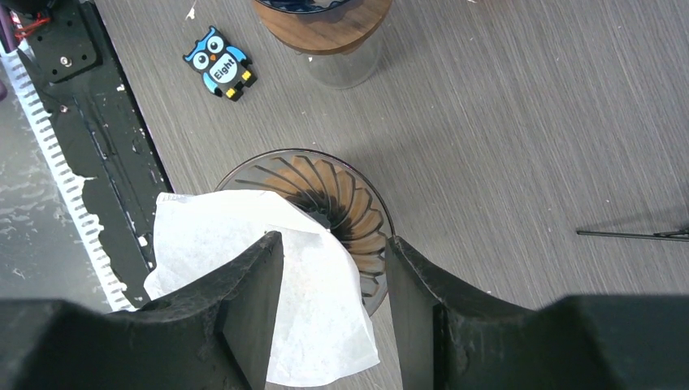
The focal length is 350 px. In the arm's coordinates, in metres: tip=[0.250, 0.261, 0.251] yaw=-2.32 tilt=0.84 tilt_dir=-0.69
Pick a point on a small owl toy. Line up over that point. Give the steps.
Small owl toy: at (220, 68)
Spot straight below the gripper: (333, 241)
Gap right in the picture ≈ -0.138 m
Gap up in the picture ≈ 0.148 m
Picture right, in the arm's axes = (cos(yaw), sin(yaw)) = (cos(-2.32), sin(-2.32)) = (-0.681, -0.732)
Picture up, in the arm's axes = (-sin(yaw), cos(yaw)) = (0.732, -0.681)
Move = gap right × picture right + gap up × picture up = -0.138 × (-0.681, -0.732) + 0.148 × (0.732, -0.681) = (0.202, 0.000) m
New position = tip + move = (0.250, 0.261) + (0.202, 0.000) = (0.452, 0.261) m
Length of the move = √(0.202² + 0.000²) = 0.202 m
Already lined up (within 0.02 m)? 0.202 ≥ 0.02, so no
